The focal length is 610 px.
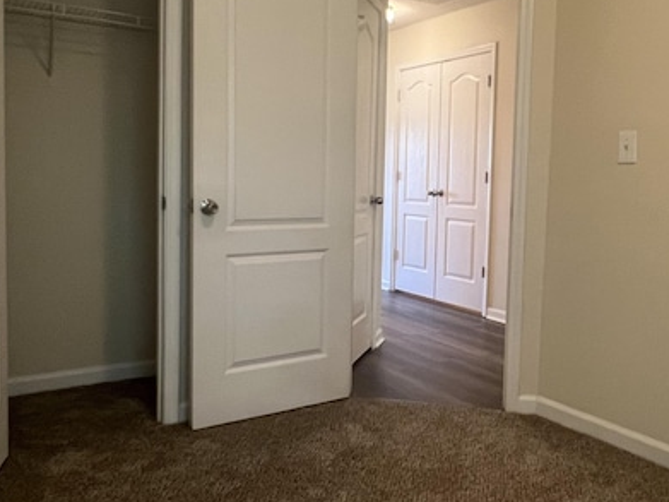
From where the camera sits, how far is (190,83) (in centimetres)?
244

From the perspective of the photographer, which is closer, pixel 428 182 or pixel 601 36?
pixel 601 36

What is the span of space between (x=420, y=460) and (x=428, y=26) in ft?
13.4

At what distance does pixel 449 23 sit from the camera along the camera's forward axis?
4.99 metres

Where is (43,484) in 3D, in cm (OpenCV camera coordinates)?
(-91, 74, 210)

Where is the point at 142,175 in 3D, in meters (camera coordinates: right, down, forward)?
(-0.95, -0.38, 3.17)

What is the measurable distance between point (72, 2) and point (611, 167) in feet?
8.24

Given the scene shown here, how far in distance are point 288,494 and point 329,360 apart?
85 cm

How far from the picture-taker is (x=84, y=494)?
2.03 metres

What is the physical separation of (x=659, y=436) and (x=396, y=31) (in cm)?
441

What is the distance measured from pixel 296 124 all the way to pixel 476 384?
5.20ft

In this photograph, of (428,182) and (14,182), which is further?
(428,182)

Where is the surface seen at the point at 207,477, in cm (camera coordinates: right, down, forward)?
(-41, 74, 212)

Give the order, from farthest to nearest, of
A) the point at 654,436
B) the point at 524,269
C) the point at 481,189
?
the point at 481,189
the point at 524,269
the point at 654,436

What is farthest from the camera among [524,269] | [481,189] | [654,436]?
[481,189]

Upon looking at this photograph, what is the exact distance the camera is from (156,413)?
8.81 ft

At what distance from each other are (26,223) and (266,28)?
1448mm

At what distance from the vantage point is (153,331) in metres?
3.30

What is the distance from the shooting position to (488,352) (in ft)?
12.2

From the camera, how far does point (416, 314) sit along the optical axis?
478 centimetres

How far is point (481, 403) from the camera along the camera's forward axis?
282 cm

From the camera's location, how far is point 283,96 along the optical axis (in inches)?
99.7

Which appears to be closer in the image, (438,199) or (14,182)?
(14,182)
